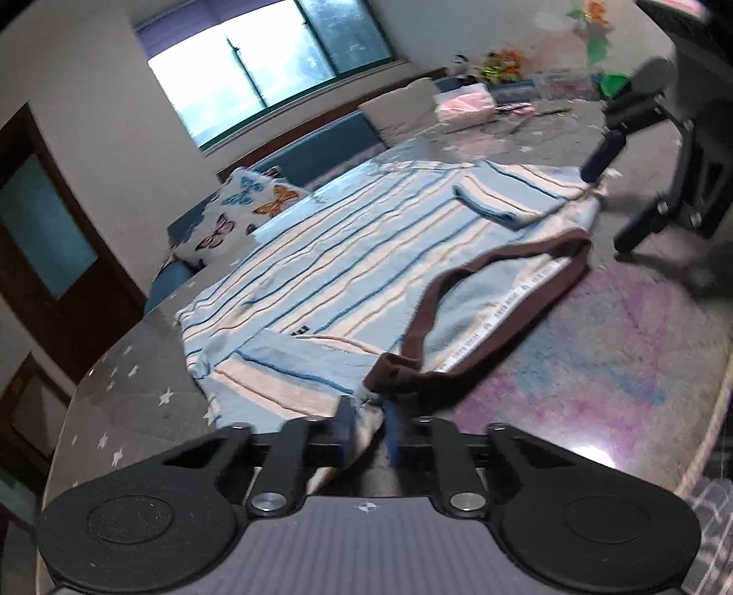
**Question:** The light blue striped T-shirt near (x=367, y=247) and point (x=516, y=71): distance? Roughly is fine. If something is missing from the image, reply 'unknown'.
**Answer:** Approx. 95 in

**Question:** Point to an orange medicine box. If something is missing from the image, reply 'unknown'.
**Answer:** unknown

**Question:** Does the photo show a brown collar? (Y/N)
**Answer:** Y

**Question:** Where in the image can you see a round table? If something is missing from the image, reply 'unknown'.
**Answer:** (x=619, y=357)

